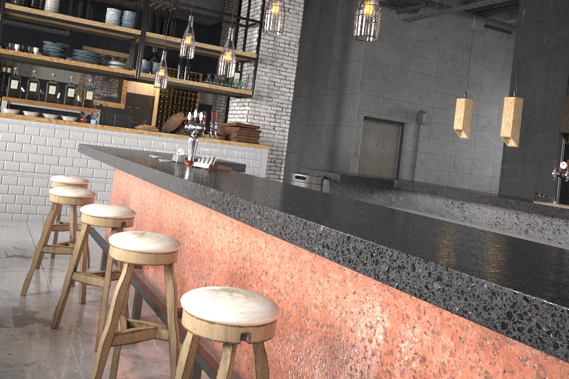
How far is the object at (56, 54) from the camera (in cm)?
779.1
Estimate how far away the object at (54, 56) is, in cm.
778.7
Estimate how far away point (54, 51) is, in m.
7.756
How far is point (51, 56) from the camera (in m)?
7.772
